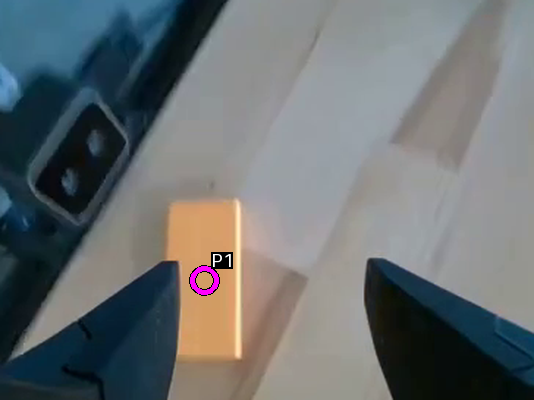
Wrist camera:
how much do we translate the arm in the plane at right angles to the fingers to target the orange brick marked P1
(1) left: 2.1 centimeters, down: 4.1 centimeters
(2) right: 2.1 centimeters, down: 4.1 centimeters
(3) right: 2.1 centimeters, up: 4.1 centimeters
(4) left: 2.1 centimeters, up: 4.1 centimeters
(1) left: 2.1 centimeters, down: 4.1 centimeters
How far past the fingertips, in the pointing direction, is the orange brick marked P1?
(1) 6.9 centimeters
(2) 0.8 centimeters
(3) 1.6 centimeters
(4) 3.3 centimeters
(1) 6.9 centimeters
